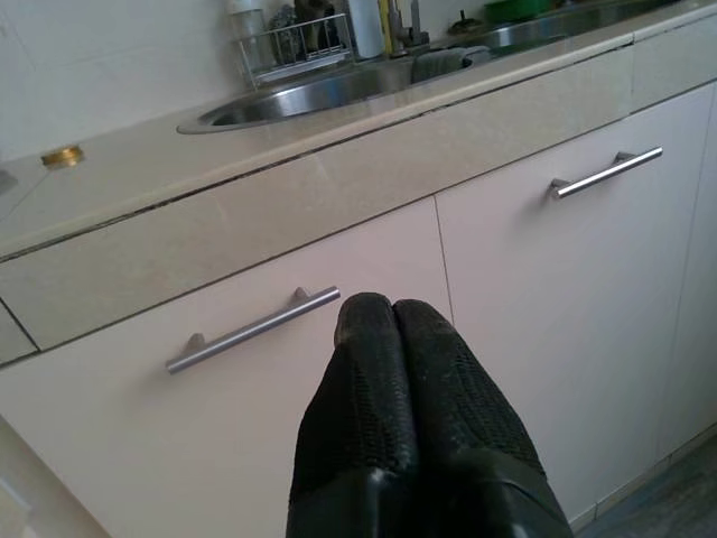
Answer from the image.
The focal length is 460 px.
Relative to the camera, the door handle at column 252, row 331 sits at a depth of 14 inches.
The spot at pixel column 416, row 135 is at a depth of 15 inches.
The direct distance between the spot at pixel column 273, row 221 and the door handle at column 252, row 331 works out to 3 inches.
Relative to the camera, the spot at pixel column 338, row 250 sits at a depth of 15 inches.
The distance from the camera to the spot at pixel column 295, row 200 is 14 inches.
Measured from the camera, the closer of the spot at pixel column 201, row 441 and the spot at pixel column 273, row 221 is the spot at pixel column 273, row 221.
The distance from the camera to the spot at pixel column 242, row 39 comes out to 31 inches.
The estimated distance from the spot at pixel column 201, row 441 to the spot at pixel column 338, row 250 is 8 inches.
